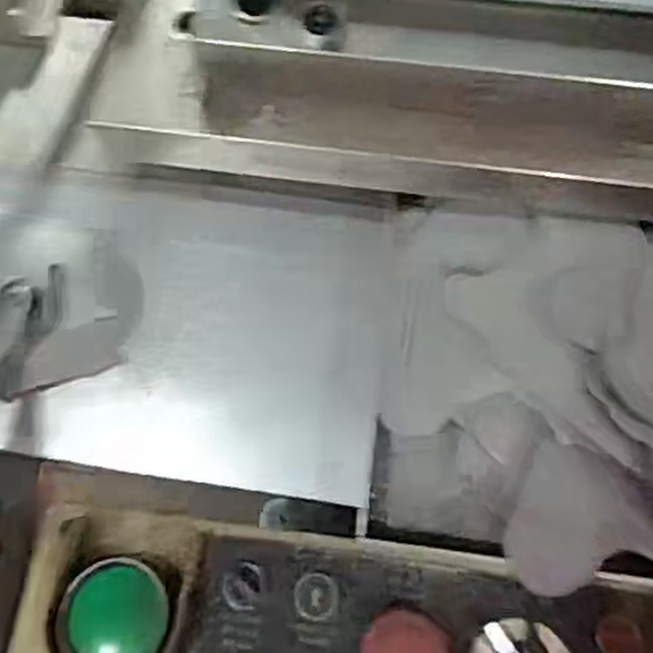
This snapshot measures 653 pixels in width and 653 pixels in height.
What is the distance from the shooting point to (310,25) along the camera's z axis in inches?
15.75

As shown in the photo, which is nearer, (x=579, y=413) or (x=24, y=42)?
(x=579, y=413)

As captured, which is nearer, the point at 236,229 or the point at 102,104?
the point at 102,104

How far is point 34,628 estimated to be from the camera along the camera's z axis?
0.604 metres

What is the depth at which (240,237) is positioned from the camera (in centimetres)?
56.3

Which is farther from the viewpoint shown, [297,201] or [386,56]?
[297,201]

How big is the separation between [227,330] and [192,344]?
27 mm

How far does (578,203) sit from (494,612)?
0.287 metres

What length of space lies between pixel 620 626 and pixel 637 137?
33.9 centimetres

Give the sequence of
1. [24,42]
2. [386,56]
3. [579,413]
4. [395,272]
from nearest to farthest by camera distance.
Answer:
1. [386,56]
2. [579,413]
3. [395,272]
4. [24,42]

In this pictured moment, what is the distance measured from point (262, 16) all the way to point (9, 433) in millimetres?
334

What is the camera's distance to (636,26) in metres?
0.398

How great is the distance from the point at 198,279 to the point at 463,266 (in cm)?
18.5

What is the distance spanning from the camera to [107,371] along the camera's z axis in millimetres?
570

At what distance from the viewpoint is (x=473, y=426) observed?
52.2cm

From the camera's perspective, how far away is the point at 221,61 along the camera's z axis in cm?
41.8

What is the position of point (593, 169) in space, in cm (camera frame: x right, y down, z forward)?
(15.4, -9.2, 46.5)

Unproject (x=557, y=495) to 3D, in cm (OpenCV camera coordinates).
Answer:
(13.0, 9.2, 49.3)

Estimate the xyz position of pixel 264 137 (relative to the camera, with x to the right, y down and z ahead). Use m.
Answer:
(-0.035, -0.106, 0.443)

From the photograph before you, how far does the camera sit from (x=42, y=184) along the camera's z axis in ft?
1.933

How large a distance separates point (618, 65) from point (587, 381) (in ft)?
0.580

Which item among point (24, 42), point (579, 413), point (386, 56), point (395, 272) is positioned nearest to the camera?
point (386, 56)

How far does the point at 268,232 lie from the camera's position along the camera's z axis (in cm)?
55.8
